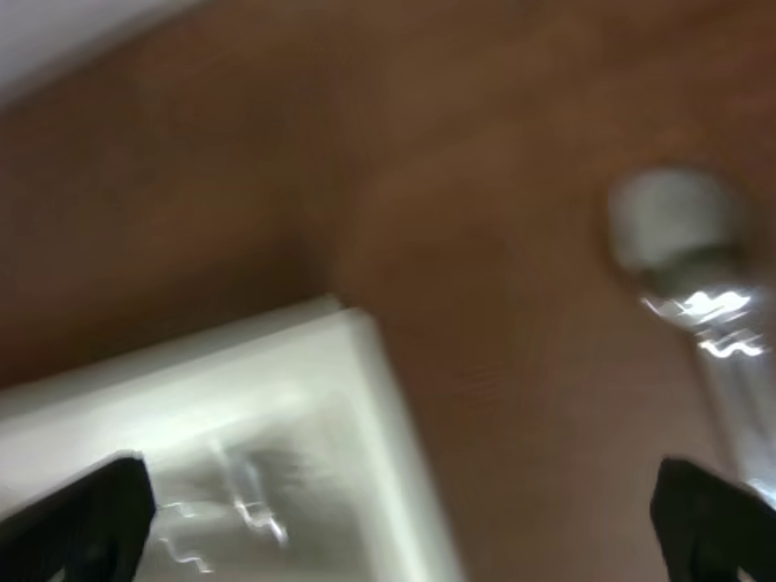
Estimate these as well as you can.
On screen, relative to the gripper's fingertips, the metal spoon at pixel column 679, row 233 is higher.
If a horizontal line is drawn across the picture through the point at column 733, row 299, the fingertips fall below it.
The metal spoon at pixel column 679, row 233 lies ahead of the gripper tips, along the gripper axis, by 0.12 m.
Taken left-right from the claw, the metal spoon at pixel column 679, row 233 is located 0.11 m right.
